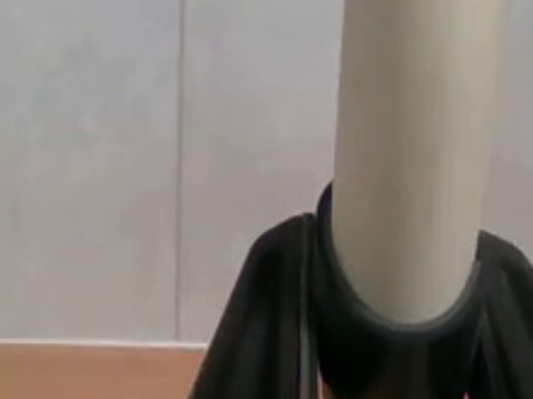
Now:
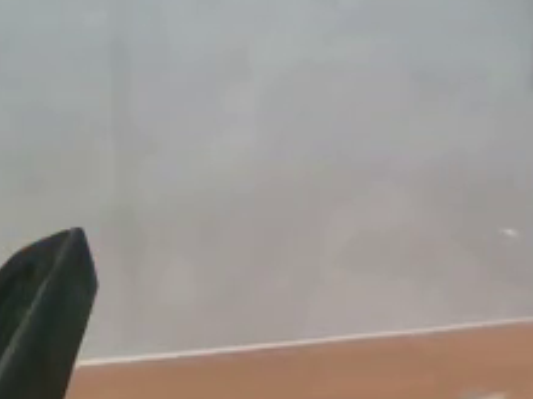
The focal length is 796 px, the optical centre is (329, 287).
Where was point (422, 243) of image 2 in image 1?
[526, 250]
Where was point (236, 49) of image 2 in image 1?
out of view
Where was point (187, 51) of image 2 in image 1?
out of view
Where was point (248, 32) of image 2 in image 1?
out of view
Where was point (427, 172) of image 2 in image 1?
out of view
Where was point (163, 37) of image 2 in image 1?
out of view
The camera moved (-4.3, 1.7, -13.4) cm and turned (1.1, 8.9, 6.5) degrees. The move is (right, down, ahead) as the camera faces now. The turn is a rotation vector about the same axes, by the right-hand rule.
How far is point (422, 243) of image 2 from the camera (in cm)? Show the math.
Match in image 1: (526, 250)
Lens distortion: small
With the camera's turn undone = (526, 250) rotated by (-1.1, -8.9, -6.5) degrees = (394, 251)
Parallax in x = 394 - 422 = -28 px
Pixels from centre = 394 - 329 = 65 px
Depth = (focal length * move right - pixels from centre * move ahead) / parallax = (796 * (-4.3) - 65 * (-13.4)) / (-28) = (-3422.8 - (-871)) / (-28) = -2551.8 / (-28) = 91.1 cm
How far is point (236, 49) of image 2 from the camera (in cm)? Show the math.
Match in image 1: out of view, so can't triangulate
Estimated depth ~ 74.7 cm
